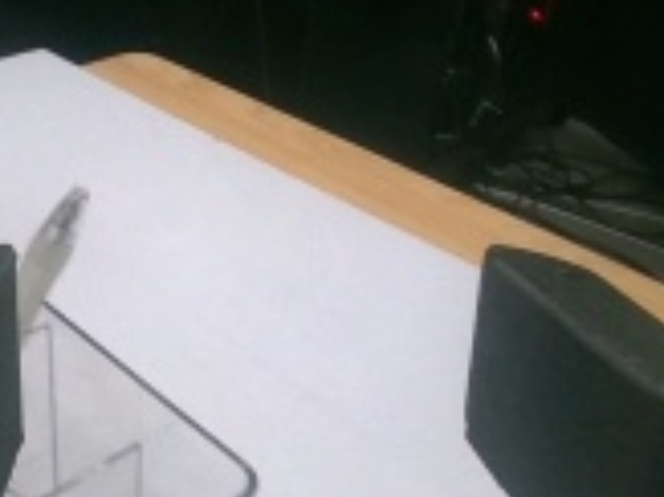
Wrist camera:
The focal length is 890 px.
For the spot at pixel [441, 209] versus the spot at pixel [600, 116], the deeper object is the spot at pixel [600, 116].
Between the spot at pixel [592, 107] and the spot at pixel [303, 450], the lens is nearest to the spot at pixel [303, 450].
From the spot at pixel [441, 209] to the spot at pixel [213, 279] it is 185 millimeters.
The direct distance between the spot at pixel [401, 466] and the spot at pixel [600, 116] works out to 1863 millimeters.
